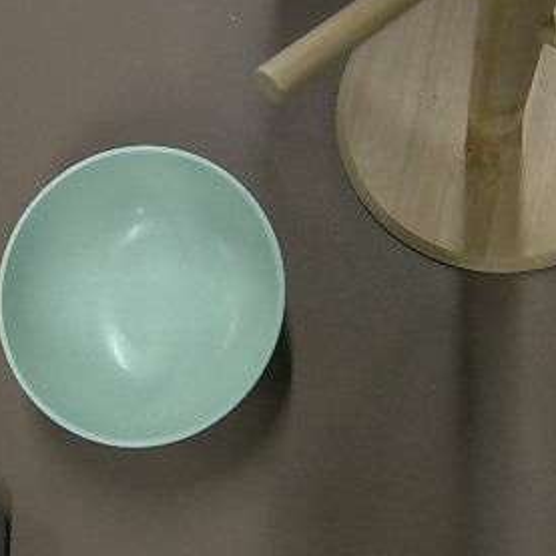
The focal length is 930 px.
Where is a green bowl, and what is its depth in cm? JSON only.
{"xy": [141, 292], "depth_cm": 46.5}
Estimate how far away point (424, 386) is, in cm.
42.6
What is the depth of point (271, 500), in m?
0.43
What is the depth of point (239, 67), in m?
0.49
